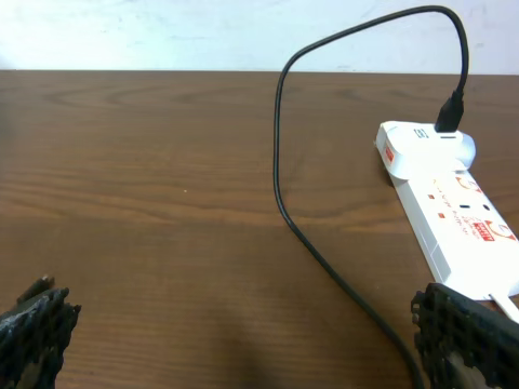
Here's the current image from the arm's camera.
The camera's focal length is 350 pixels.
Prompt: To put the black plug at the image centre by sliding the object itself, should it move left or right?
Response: left

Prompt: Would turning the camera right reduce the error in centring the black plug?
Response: yes

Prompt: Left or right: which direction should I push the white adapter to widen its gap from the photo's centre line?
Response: right

